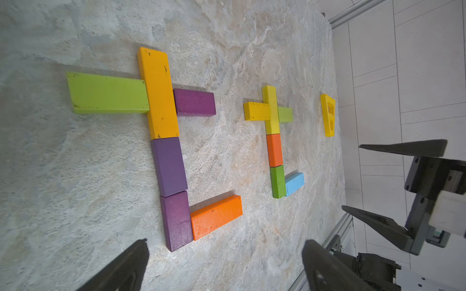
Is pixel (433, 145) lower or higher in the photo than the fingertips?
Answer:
higher
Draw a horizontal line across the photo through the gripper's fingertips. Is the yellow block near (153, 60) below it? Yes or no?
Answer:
no
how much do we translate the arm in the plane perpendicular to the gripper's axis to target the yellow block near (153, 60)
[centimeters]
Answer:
7.8 to the left, 9.2 up
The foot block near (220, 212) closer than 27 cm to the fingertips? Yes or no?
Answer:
yes
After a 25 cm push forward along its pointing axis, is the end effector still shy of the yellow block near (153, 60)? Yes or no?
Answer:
no
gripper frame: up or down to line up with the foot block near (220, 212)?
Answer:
down
